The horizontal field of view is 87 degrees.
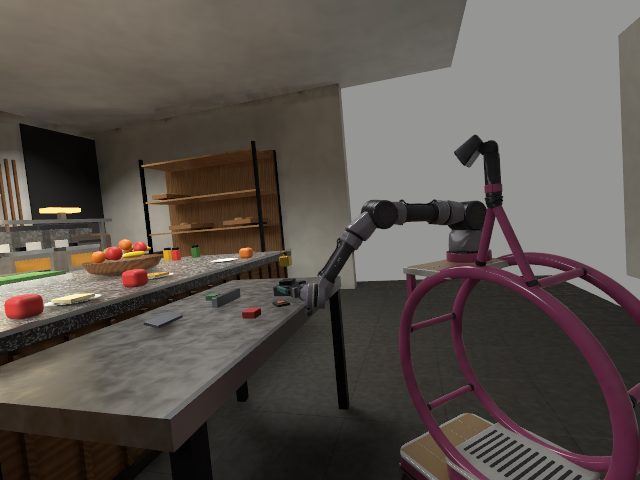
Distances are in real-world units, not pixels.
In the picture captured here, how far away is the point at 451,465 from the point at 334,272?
0.856 metres

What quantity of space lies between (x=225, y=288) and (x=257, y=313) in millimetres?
812

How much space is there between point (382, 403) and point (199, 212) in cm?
526.9

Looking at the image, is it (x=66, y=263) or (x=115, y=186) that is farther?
(x=115, y=186)

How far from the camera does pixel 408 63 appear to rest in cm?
511.8

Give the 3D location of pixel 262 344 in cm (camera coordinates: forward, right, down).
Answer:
(108.5, -18.6, 33.8)

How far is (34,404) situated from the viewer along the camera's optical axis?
79.2 cm

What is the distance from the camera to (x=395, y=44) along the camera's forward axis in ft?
14.804

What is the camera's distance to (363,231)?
47.73 inches

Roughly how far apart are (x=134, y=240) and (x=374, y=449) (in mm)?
6833

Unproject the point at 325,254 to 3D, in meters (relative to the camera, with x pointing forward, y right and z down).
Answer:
(5.928, 0.097, 0.256)

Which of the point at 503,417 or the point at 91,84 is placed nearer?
the point at 503,417

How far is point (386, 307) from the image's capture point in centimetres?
446.9

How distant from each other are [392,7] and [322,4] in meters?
0.793

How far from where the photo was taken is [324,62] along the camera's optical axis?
485.1cm

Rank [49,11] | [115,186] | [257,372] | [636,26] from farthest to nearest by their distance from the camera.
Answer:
[115,186] > [636,26] > [49,11] > [257,372]

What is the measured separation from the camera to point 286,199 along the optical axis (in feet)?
19.844

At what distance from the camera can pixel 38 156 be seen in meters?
6.038

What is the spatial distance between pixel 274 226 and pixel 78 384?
16.968ft

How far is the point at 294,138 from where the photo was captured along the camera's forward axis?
5.918m

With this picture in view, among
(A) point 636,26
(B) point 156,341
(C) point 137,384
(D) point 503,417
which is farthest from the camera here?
(A) point 636,26

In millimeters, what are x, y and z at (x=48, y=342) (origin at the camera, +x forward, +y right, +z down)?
(1398, -1133, 428)

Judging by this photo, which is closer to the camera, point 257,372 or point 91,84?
point 257,372
